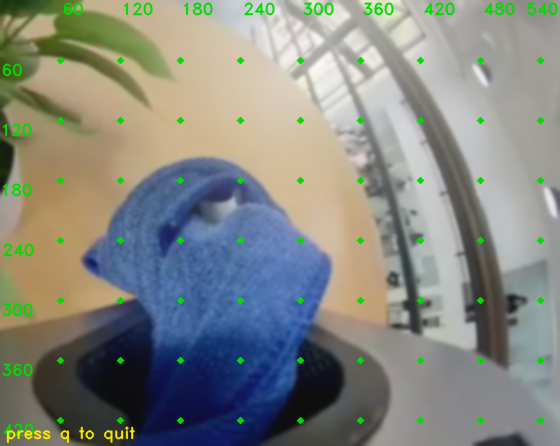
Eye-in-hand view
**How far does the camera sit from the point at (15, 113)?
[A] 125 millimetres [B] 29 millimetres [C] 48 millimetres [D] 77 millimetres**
A

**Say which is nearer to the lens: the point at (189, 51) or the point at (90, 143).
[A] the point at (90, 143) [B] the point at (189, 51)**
A

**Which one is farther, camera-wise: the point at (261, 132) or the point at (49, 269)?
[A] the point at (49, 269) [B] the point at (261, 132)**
B

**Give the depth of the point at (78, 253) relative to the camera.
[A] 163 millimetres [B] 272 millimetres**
A

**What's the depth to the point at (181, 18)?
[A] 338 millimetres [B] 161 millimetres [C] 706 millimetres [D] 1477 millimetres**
A

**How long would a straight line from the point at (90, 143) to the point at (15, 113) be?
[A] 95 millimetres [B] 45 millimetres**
A

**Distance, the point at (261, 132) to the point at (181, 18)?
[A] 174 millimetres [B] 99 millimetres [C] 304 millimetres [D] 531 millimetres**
C

